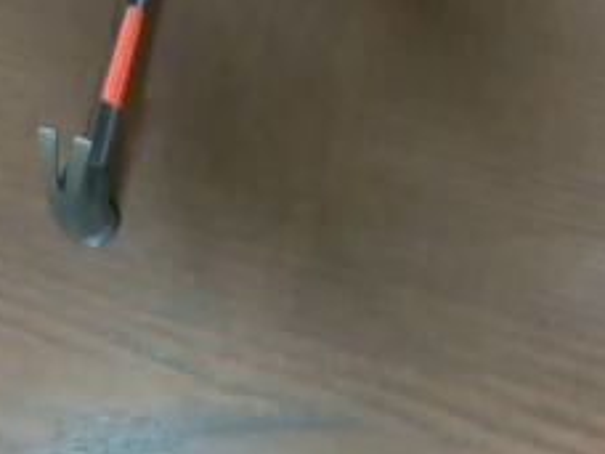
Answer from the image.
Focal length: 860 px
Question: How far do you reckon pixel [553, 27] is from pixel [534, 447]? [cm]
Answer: 15.0cm.

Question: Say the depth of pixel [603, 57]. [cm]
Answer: 32.8cm.

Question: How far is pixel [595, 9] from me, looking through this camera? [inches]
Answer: 13.0in.

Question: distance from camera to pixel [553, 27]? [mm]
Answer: 328mm.

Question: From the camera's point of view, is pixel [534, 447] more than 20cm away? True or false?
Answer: True.

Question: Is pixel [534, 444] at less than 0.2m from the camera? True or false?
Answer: False.

